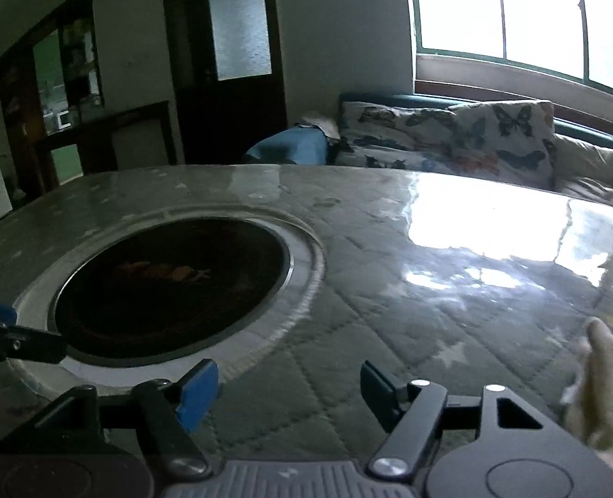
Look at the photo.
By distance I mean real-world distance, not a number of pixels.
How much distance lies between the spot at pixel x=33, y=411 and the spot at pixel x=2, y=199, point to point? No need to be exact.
4323 millimeters

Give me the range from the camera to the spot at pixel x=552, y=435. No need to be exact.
52 millimeters

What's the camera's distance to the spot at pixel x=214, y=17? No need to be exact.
2163 millimeters

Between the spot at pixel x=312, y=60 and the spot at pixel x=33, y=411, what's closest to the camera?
The spot at pixel x=33, y=411

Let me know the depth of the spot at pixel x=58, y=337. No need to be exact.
156 millimeters

